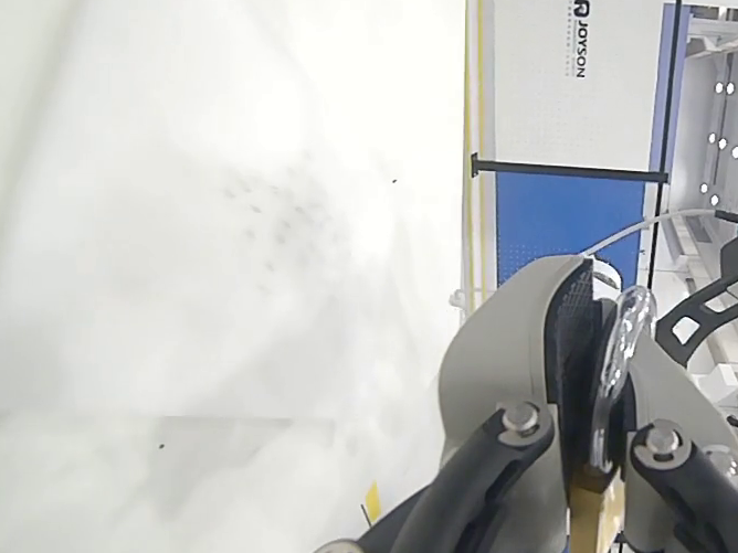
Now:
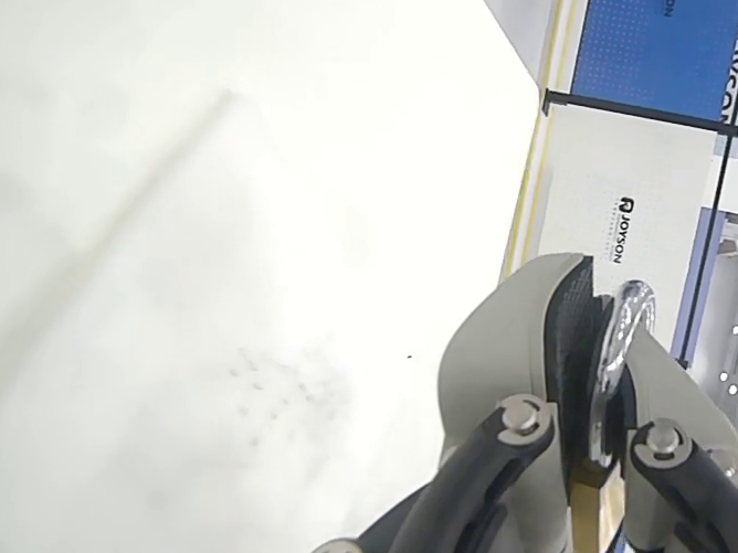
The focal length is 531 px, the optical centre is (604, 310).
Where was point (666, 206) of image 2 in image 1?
[626, 7]
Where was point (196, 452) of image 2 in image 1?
[217, 274]
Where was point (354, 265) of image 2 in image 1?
[314, 74]
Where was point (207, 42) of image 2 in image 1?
out of view
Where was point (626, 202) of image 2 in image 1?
[581, 4]
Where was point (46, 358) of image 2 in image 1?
[43, 180]
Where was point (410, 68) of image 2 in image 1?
out of view
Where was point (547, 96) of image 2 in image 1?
out of view
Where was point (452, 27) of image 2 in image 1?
out of view
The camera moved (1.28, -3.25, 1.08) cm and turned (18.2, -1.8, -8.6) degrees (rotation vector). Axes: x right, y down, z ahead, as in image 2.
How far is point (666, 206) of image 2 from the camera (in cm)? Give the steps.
Match in image 1: (626, 7)
Lens distortion: small
With the camera's turn undone = (626, 7) rotated by (-18.2, 1.8, 8.6) degrees = (668, 208)
Disparity in x = 668 - 666 = 2 px, too small to triangulate
Estimated depth ~ 312.0 cm
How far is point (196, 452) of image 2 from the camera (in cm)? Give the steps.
Match in image 1: (217, 274)
Lens distortion: too large to triangulate
Estimated depth ~ 24.5 cm
